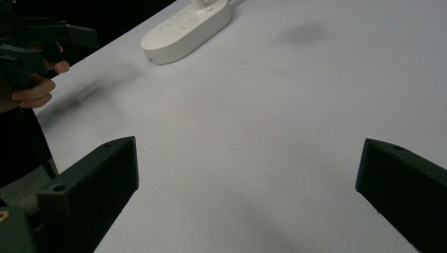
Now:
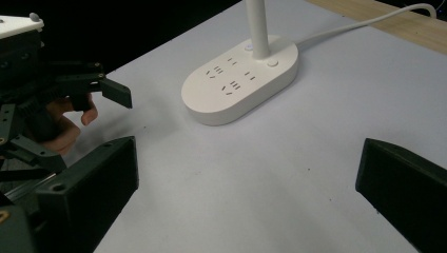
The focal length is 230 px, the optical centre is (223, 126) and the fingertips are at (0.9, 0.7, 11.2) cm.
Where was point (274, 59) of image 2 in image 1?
[210, 7]
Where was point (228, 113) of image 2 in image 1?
[179, 46]
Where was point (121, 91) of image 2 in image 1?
[87, 30]
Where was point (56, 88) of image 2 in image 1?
[29, 33]
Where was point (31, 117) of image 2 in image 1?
[7, 67]
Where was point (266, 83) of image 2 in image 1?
[206, 20]
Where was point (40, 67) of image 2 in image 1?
[13, 15]
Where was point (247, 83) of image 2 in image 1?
[191, 24]
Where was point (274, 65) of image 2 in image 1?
[211, 10]
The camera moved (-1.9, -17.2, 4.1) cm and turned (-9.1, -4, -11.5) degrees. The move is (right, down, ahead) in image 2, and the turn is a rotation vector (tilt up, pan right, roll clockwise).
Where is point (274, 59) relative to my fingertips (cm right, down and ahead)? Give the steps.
Match in image 1: (210, 7)
Lens distortion: small
With the camera's turn undone = (210, 7) rotated by (9.1, 4, 11.5) degrees = (256, -43)
Parallax in y = -43 - 59 = -102 px
Pixels from centre = -43 - 126 = -169 px
Depth = (focal length × move down - pixels from centre × move ahead) / parallax = (230 × (-17.2) - (-169) × 4.1) / (-102) = (-3956 - (-692.9)) / (-102) = -3263.1 / (-102) = 32.0 cm
Right of the camera = (x - centre x) × depth / focal length = (274 - 223) × 32.0 / 230 = 7.1 cm
Down from the camera = (y - centre y) × depth / focal length = (59 - 126) × 32.0 / 230 = -9.3 cm
From the fingertips = (right, down, depth) - fingertips = (7.1, -9.3, 32.0) - (0.9, 0.7, 11.2) = (6.2, -10.0, 20.8) cm
Would the fingertips close on that exact spot? no
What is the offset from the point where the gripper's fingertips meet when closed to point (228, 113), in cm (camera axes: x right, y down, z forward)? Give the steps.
Match in image 1: (179, 46)
Lens distortion: small
With the camera's turn undone = (179, 46) rotated by (9.1, 4, 11.5) degrees = (214, -3)
Parallax in y = -3 - 113 = -116 px
Pixels from centre = -3 - 126 = -129 px
Depth = (focal length × move down - pixels from centre × move ahead) / parallax = (230 × (-17.2) - (-129) × 4.1) / (-116) = (-3956 - (-528.9)) / (-116) = -3427.1 / (-116) = 29.5 cm
Right of the camera = (x - centre x) × depth / focal length = (228 - 223) × 29.5 / 230 = 0.6 cm
Down from the camera = (y - centre y) × depth / focal length = (113 - 126) × 29.5 / 230 = -1.7 cm
From the fingertips = (right, down, depth) - fingertips = (0.6, -1.7, 29.5) - (0.9, 0.7, 11.2) = (-0.3, -2.4, 18.3) cm
Would the fingertips close on that exact spot? no
